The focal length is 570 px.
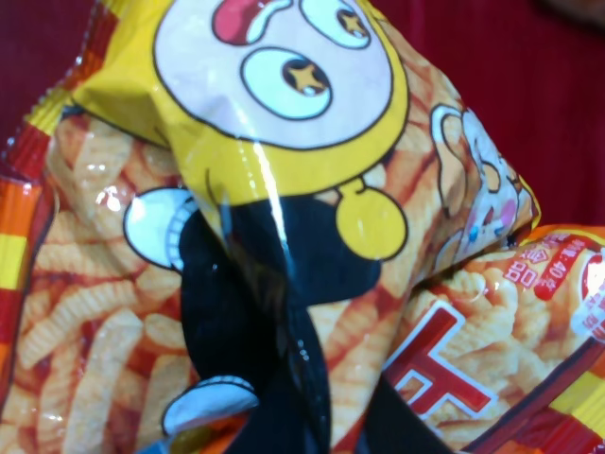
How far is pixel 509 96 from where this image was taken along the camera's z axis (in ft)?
0.89

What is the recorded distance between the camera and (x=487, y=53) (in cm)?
27.3

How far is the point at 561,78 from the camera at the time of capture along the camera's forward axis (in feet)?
0.91

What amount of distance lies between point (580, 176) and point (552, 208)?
0.88 inches

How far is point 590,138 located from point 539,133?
0.03m

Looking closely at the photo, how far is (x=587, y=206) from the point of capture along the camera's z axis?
0.868 ft

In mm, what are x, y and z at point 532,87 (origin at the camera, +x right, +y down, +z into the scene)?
(107, -66, 273)

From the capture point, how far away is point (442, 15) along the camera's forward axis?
0.895 feet

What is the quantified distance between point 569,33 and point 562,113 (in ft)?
0.14

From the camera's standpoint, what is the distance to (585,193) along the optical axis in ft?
0.87

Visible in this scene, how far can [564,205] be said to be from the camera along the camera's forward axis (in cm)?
26.3

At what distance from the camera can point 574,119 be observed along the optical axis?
273 millimetres

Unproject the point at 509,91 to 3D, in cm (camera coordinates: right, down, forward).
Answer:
(9.6, -6.4, 27.1)

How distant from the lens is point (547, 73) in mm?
276

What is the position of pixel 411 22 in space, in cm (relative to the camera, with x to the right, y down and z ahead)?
(5.0, -9.5, 26.9)

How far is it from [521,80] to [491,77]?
0.60 inches
